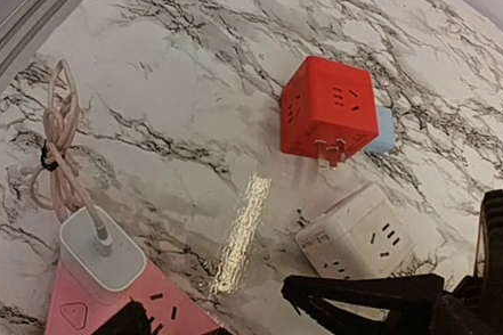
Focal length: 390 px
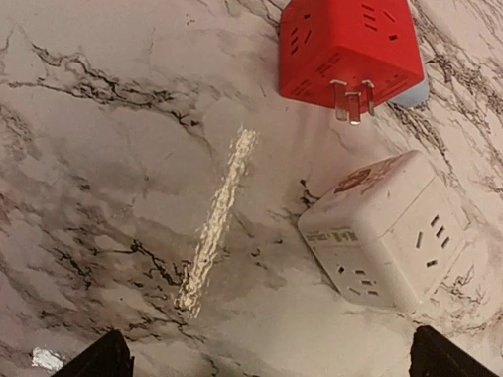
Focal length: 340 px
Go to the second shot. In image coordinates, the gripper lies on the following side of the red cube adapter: left.
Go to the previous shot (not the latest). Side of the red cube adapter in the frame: right.
